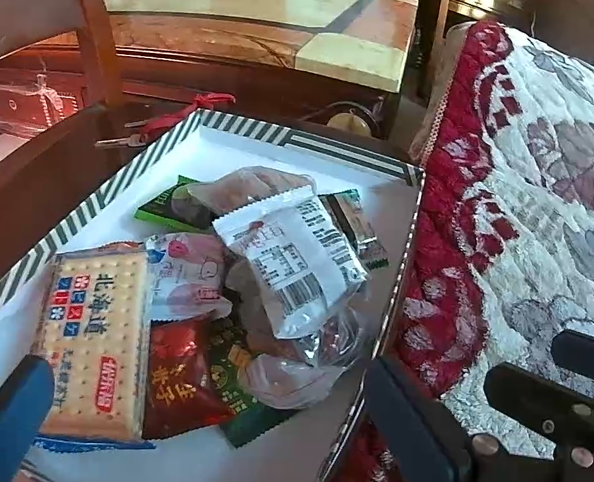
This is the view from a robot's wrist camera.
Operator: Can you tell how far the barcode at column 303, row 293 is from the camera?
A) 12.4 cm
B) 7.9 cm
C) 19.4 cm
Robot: C)
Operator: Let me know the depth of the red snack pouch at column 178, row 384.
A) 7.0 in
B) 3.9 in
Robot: A)
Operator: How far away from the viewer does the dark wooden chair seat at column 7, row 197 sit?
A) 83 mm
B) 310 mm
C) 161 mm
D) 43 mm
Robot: B)
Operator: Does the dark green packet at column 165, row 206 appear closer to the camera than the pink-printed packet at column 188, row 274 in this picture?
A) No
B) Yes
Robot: A)
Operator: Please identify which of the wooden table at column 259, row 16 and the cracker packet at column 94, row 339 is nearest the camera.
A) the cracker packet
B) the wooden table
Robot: A)
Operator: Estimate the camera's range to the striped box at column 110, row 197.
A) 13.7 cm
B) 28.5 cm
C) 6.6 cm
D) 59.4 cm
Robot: B)
